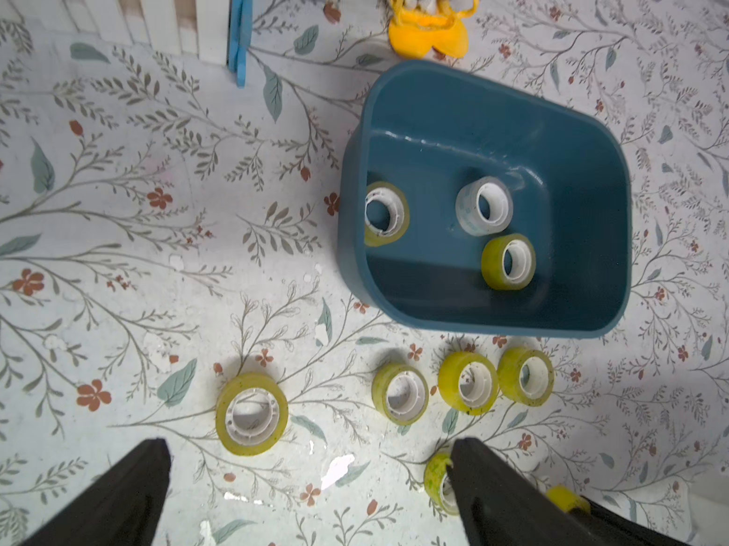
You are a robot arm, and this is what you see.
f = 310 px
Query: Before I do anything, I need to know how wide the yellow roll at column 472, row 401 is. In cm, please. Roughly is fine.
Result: 6 centimetres
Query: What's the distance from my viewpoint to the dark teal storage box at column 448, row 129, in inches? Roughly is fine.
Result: 11 inches
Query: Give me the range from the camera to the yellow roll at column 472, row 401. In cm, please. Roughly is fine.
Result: 27 centimetres
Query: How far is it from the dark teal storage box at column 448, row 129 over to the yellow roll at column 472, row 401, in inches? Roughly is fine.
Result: 9 inches
